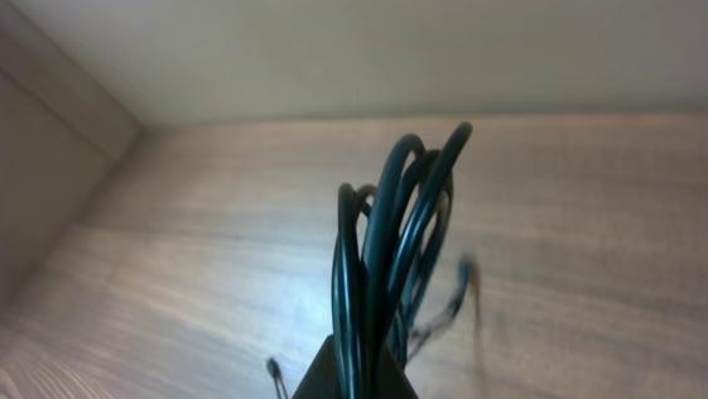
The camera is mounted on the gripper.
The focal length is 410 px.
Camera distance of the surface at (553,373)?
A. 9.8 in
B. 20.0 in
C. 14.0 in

C. 14.0 in

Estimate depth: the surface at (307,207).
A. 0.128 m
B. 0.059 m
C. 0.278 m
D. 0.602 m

D. 0.602 m

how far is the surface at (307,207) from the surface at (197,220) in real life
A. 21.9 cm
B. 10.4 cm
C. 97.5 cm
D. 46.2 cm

A. 21.9 cm

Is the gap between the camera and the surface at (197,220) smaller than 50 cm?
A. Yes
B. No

B. No

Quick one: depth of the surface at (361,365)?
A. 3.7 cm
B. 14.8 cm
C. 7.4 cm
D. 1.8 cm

C. 7.4 cm

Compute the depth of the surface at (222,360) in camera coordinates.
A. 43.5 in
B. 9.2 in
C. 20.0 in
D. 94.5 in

C. 20.0 in

